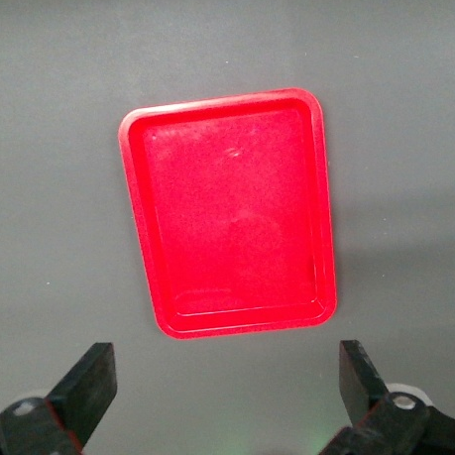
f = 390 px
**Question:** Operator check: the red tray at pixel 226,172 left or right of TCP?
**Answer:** The red tray at pixel 226,172? left.

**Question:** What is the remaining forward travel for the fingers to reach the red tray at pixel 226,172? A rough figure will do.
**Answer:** 38 cm from the fingertips.

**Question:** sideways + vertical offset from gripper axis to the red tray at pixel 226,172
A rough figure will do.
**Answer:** Move the gripper 3 cm to the left and 10 cm up.

